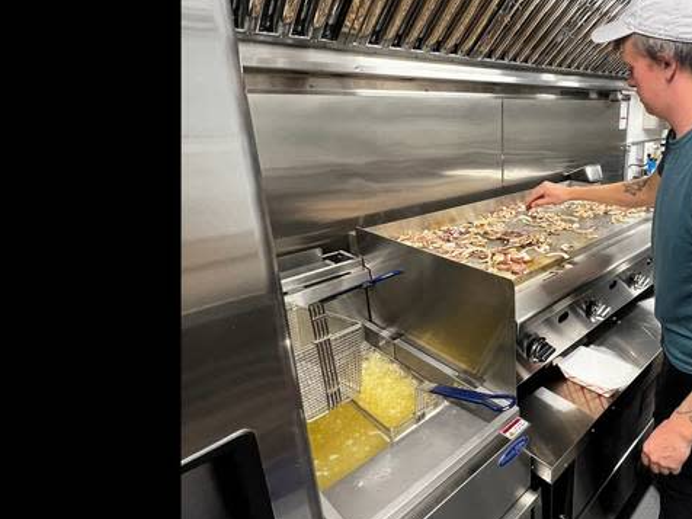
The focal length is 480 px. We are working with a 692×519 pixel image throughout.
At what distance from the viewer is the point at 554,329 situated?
5.05 feet

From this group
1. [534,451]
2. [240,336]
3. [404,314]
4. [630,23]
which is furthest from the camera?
[404,314]

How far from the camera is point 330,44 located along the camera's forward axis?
1.75 m

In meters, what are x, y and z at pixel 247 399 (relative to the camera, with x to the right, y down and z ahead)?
(-0.12, 0.18, 0.73)

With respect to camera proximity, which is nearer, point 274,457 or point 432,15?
point 274,457

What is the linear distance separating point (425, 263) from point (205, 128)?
976mm

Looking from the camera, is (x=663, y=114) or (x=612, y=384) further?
(x=612, y=384)

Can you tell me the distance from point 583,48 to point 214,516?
2.57 metres

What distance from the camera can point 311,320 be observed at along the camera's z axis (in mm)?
1416

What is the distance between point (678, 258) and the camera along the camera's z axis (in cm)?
110

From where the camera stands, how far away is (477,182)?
92.6 inches

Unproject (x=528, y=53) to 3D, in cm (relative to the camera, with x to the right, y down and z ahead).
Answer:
(86, -104, 219)

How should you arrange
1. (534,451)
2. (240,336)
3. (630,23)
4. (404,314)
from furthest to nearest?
(404,314) > (534,451) > (630,23) > (240,336)

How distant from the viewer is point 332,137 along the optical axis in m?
1.90

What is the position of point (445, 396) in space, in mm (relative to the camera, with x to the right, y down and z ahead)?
(277, 396, 1396)

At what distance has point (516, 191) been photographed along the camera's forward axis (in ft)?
8.19

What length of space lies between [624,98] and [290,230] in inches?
94.2

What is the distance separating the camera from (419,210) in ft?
7.22

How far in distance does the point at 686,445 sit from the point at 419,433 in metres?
0.71

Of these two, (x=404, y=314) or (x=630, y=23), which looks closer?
(x=630, y=23)

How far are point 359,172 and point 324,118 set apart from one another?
0.24 m

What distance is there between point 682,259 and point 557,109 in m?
1.71

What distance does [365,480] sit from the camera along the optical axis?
48.0 inches
